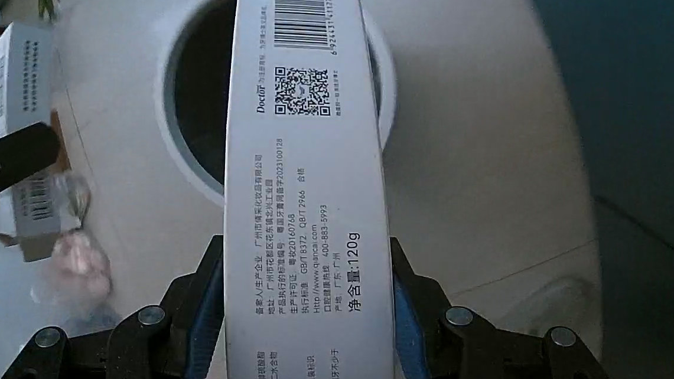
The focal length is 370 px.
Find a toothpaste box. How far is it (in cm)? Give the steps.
Pixel: (306, 195)
Edge pixels: (224, 246), (389, 241)
Apparent size = √((389 - 224)² + (246 - 241)²) = 165 px
Physical size ≈ 4.6 cm
Distance = focal length · physical size / apparent size = 370 · 4.6 / 165 = 10.3 cm
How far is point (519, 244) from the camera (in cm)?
51.0
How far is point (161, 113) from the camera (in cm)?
37.5
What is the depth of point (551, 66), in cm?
45.3
